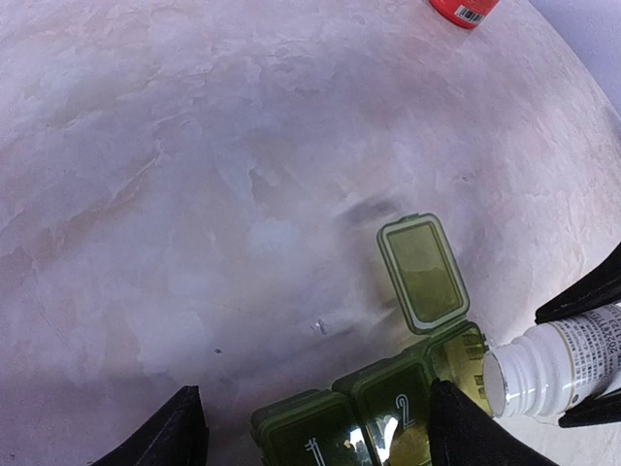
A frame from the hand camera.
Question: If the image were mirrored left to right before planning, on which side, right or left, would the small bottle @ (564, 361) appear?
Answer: Left

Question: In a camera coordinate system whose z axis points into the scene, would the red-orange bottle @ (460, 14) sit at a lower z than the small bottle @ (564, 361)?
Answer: No

